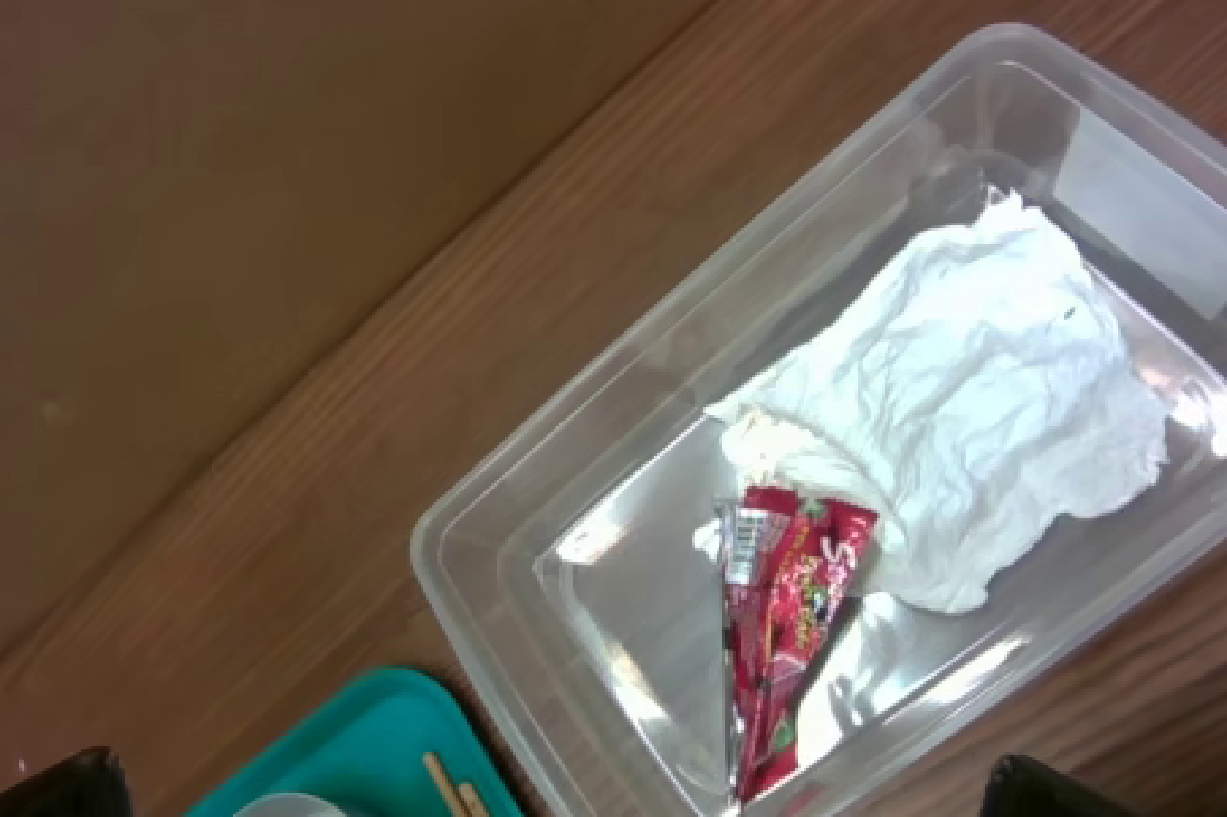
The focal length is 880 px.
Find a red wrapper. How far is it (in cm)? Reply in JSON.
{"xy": [796, 538], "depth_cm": 36.5}
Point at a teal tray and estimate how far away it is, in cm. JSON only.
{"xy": [346, 761], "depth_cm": 48.8}
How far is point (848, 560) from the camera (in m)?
0.354
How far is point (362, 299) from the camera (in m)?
0.531
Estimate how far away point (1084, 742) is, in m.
0.357
